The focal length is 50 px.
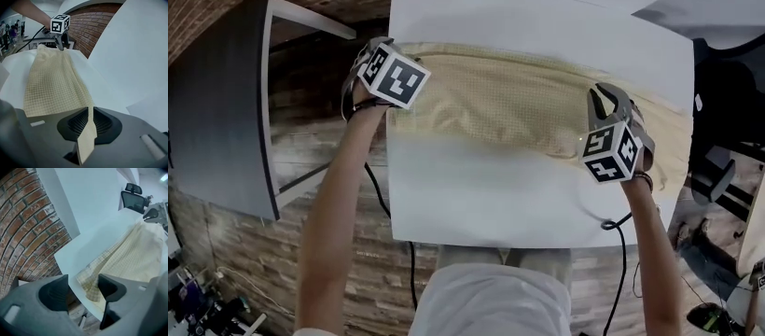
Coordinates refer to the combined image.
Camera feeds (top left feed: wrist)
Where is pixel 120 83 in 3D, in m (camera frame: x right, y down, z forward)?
(0.185, -0.002, 0.211)

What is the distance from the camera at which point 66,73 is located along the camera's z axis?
0.204 meters

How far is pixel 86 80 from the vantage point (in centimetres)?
22.8

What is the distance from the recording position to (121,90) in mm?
215

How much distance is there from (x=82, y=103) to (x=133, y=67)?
25.2 centimetres

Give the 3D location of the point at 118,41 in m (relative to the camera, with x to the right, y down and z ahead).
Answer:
(0.159, -0.205, 0.157)

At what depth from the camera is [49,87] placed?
0.143 metres

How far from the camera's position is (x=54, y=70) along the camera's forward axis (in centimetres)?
19.0

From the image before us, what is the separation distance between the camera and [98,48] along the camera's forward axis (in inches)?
10.22

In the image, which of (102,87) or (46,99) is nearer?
(46,99)

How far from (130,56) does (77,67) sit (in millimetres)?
263

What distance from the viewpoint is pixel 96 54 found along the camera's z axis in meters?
0.284

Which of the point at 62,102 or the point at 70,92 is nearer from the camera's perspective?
the point at 62,102

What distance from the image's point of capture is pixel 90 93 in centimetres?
19.3

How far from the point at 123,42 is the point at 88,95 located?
0.285 metres

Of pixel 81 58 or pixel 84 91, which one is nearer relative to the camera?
pixel 84 91

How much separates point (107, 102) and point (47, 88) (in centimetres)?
23.0
